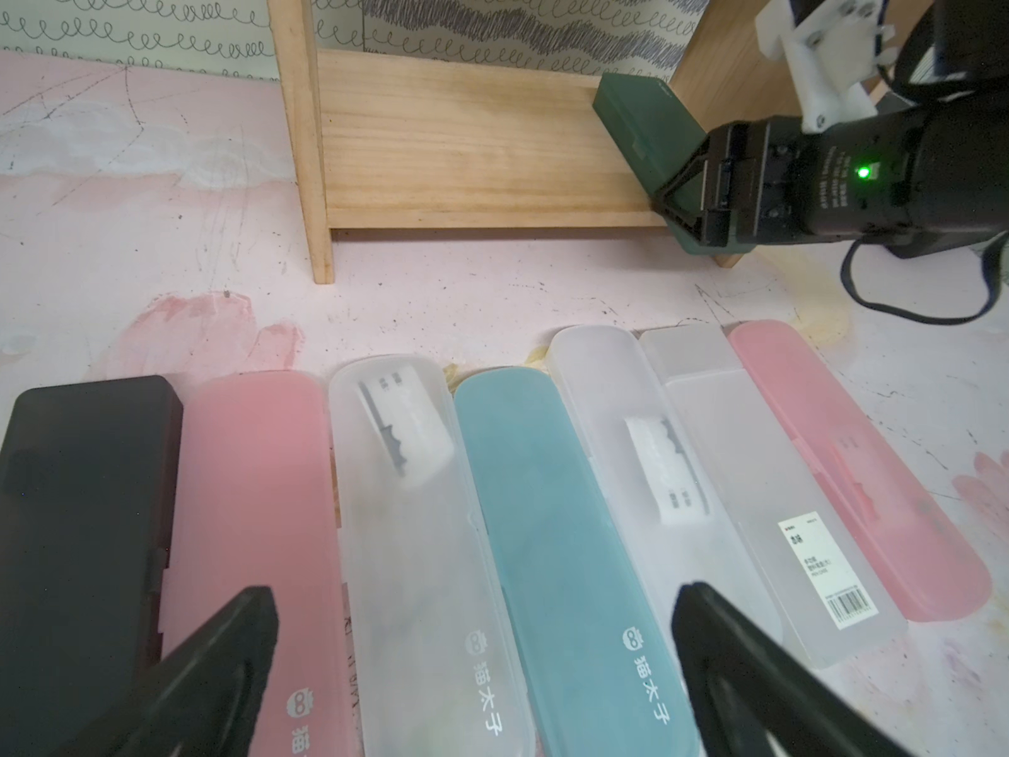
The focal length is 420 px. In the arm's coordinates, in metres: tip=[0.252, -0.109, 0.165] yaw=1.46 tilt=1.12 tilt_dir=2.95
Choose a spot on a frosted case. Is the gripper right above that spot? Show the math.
Frosted case: at (439, 668)
Spot straight below the gripper: (429, 659)
Offset right in the image ≈ 0.004 m
Offset up in the image ≈ -0.004 m
Image right, in the arm's axes = (cos(yaw), sin(yaw)) = (cos(1.46), sin(1.46)) = (0.111, 0.994)
Image up, in the arm's axes = (-sin(yaw), cos(yaw)) = (-0.994, 0.111)
Move = offset right × image right + offset up × image up = 0.004 × (0.111, 0.994) + (-0.004) × (-0.994, 0.111) = (0.004, 0.004) m
Goal = tip + move = (0.252, -0.109) + (0.004, 0.004) = (0.256, -0.105) m
Distance to move = √(0.004² + 0.004²) = 0.006 m
Lined up (within 0.02 m)? 0.006 < 0.02, so yes
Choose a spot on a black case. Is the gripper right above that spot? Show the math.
Black case: at (52, 637)
Spot straight below the gripper: (429, 659)
Offset right in the image ≈ -0.158 m
Offset up in the image ≈ 0.006 m
Image right, in the arm's axes = (cos(yaw), sin(yaw)) = (cos(1.46), sin(1.46)) = (0.111, 0.994)
Image up, in the arm's axes = (-sin(yaw), cos(yaw)) = (-0.994, 0.111)
Move = offset right × image right + offset up × image up = -0.158 × (0.111, 0.994) + 0.006 × (-0.994, 0.111) = (-0.024, -0.156) m
Goal = tip + move = (0.252, -0.109) + (-0.024, -0.156) = (0.228, -0.265) m
Distance to move = √((-0.024)² + (-0.156)²) = 0.158 m
Lined up (within 0.02 m)? 0.158 ≥ 0.02, so no
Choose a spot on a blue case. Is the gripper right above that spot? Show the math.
Blue case: at (603, 674)
Spot straight below the gripper: (429, 659)
Offset right in the image ≈ 0.086 m
Offset up in the image ≈ -0.005 m
Image right, in the arm's axes = (cos(yaw), sin(yaw)) = (cos(1.46), sin(1.46)) = (0.111, 0.994)
Image up, in the arm's axes = (-sin(yaw), cos(yaw)) = (-0.994, 0.111)
Move = offset right × image right + offset up × image up = 0.086 × (0.111, 0.994) + (-0.005) × (-0.994, 0.111) = (0.015, 0.085) m
Goal = tip + move = (0.252, -0.109) + (0.015, 0.085) = (0.267, -0.024) m
Distance to move = √(0.015² + 0.085²) = 0.086 m
Lined up (within 0.02 m)? 0.086 ≥ 0.02, so no
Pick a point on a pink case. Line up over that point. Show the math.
Pink case: at (931, 569)
Spot straight below the gripper: (429, 659)
Offset right in the image ≈ 0.326 m
Offset up in the image ≈ 0.049 m
Image right, in the arm's axes = (cos(yaw), sin(yaw)) = (cos(1.46), sin(1.46)) = (0.111, 0.994)
Image up, in the arm's axes = (-sin(yaw), cos(yaw)) = (-0.994, 0.111)
Move = offset right × image right + offset up × image up = 0.326 × (0.111, 0.994) + 0.049 × (-0.994, 0.111) = (-0.013, 0.329) m
Goal = tip + move = (0.252, -0.109) + (-0.013, 0.329) = (0.239, 0.220) m
Distance to move = √((-0.013)² + 0.329²) = 0.329 m
Lined up already (within 0.02 m)? 0.329 ≥ 0.02, so no
